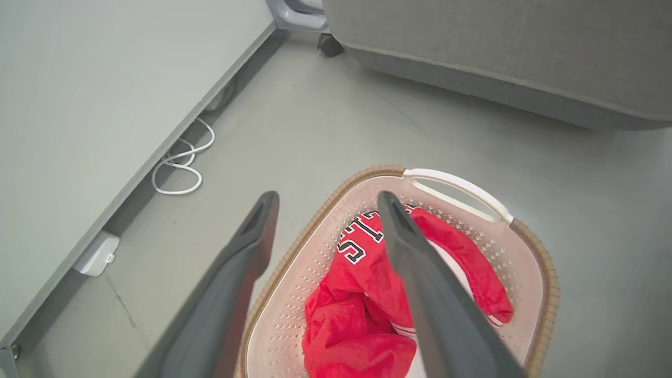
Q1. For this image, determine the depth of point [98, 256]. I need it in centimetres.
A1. 52.6

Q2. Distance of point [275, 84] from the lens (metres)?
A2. 0.664

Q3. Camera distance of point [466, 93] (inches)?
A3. 17.3

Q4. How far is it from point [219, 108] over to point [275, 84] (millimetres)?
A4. 165

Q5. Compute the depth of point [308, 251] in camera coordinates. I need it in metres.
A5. 0.305

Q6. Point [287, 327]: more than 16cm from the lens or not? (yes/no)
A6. Yes

